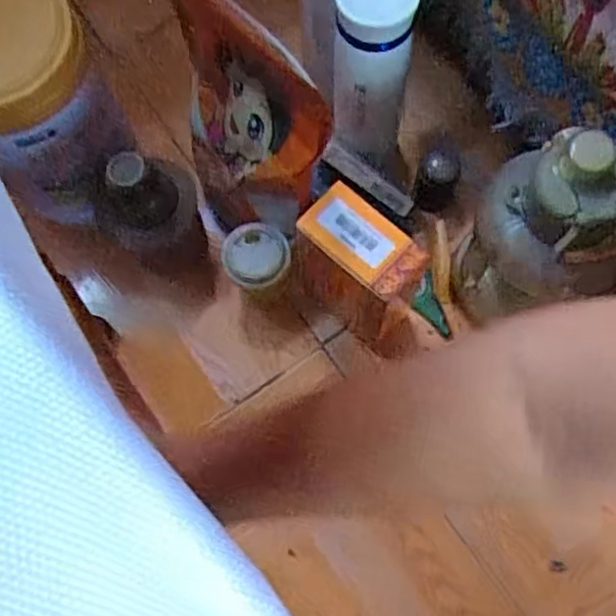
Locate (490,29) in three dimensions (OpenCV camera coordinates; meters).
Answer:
(0.145, -0.221, 0.540)

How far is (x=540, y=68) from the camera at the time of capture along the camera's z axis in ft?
1.706

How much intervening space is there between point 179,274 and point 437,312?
24.2 cm

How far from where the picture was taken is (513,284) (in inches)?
20.87

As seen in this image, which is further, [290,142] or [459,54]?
[459,54]

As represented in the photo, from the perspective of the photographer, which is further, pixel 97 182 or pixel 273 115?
pixel 97 182

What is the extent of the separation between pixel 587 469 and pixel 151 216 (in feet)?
1.540

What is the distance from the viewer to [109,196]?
609 mm

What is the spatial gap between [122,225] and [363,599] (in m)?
0.383

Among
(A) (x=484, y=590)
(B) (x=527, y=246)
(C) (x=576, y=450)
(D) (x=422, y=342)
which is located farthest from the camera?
(D) (x=422, y=342)

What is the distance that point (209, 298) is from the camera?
0.651m

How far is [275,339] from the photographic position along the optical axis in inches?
25.50

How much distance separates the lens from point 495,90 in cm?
57.9

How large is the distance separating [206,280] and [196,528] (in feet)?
1.865

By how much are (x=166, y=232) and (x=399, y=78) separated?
263 millimetres

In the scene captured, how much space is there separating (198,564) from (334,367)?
540mm

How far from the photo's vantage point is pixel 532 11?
48.5 cm

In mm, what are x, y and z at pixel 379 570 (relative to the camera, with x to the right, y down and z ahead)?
(59, 218, 570)

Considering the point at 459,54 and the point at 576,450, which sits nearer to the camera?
the point at 576,450

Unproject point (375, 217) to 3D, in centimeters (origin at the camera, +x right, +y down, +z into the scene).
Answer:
(5.2, -6.9, 52.4)

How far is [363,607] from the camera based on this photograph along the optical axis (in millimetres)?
567

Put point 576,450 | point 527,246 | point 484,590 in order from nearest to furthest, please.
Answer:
point 576,450 < point 527,246 < point 484,590

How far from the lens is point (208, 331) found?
0.649 meters
